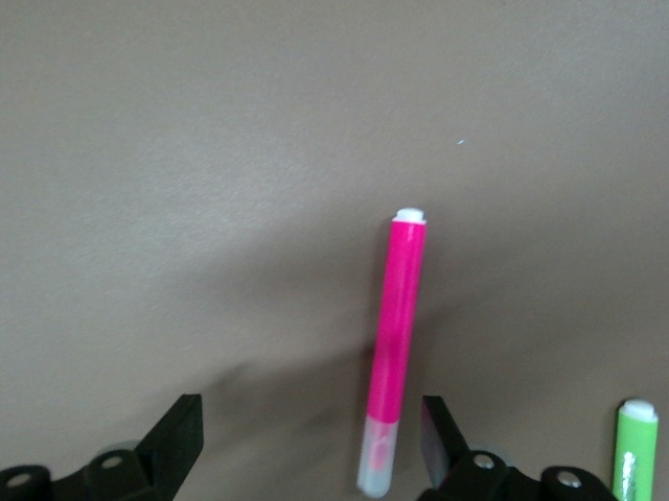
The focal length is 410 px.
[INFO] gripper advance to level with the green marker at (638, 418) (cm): 3.1
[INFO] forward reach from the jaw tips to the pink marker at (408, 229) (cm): 2.1
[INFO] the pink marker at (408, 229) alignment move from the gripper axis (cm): 4.1 to the right, 7.2 up
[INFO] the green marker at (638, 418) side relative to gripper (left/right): right
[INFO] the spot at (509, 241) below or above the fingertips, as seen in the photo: above
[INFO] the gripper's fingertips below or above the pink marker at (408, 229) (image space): below
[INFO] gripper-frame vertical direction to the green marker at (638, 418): down
